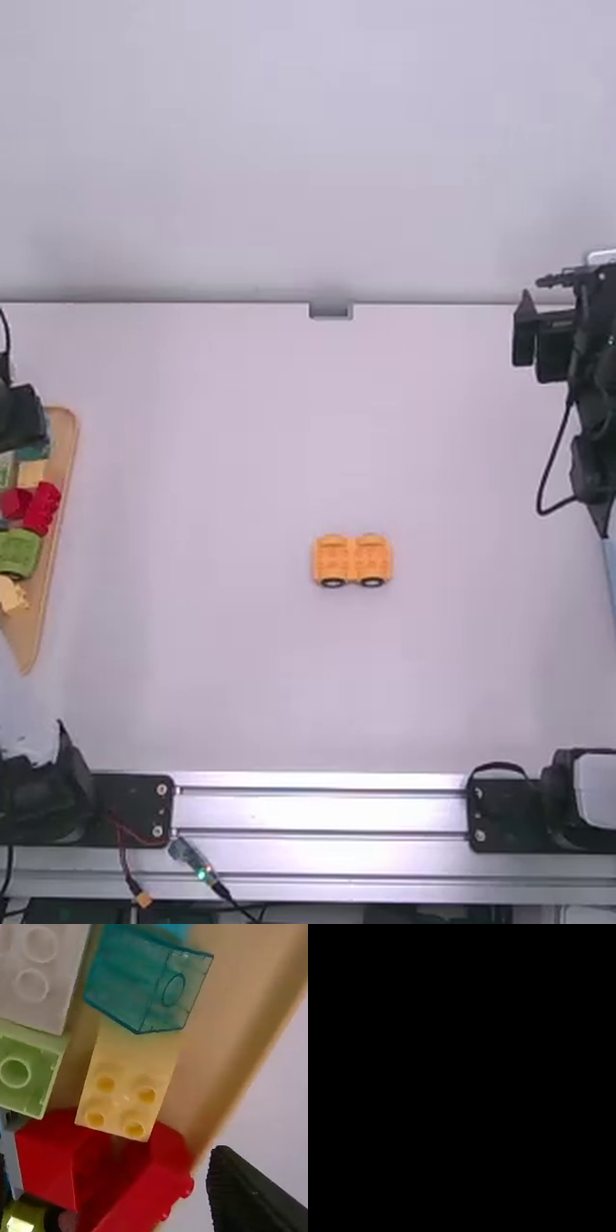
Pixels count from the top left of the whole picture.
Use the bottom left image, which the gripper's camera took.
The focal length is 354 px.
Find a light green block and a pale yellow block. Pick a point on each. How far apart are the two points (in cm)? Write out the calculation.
Light green block: pixel (16, 1068), depth ≈ 14.0 cm
Pale yellow block: pixel (129, 1082), depth ≈ 14.1 cm
Offset across the image ≈ 4.5 cm
Depth offset = 14.1 − 14.0 = 0.1 cm
Distance = √(offset across the image² + depth offset²) = √(4.5² + 0.1²) = 4.5 cm
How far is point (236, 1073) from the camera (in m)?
0.15
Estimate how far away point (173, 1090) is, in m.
0.16
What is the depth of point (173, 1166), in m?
0.14
